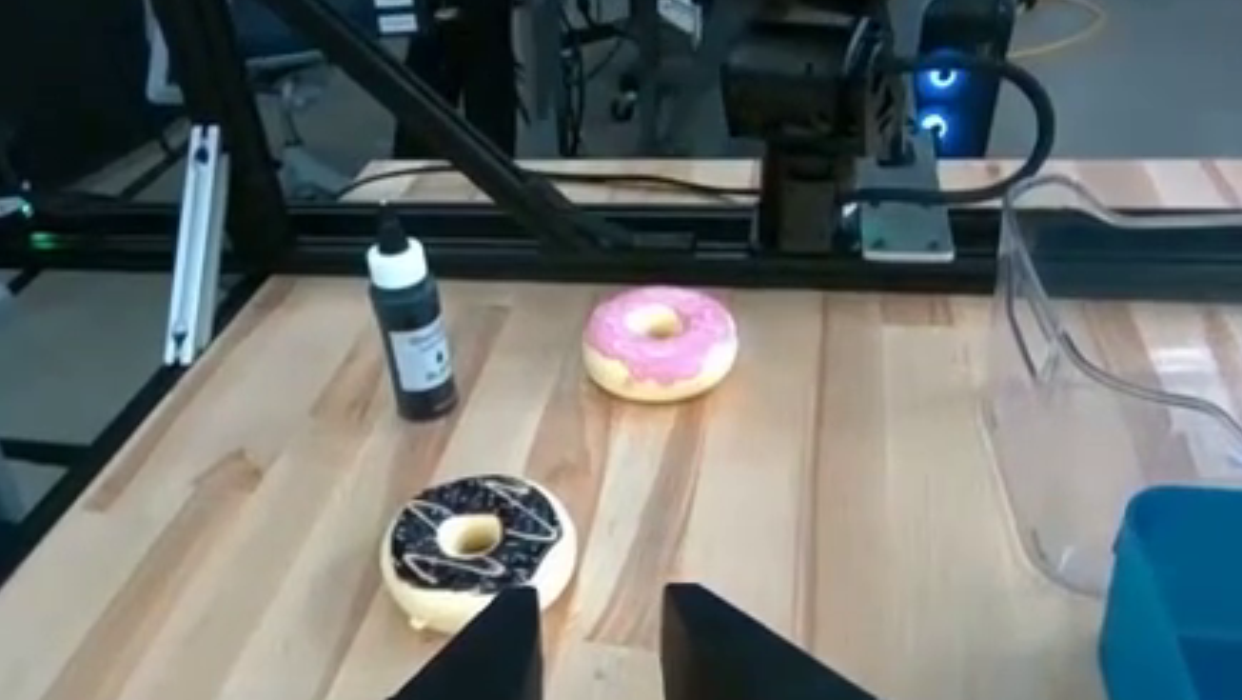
Query: Checking: how far is the small dark bottle at column 406, row 298 from my camera right now? I need it in millimeters. Answer in JSON.
Result: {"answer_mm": 454}
Query: For this image, determine the depth of the frosted donut at column 660, row 341. I need it in millimeters. Answer in JSON.
Result: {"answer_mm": 490}
Query: How wide is the frosted donut at column 660, row 341 from the gripper's point of view? I need it in millimeters. Answer in JSON.
Result: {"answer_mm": 80}
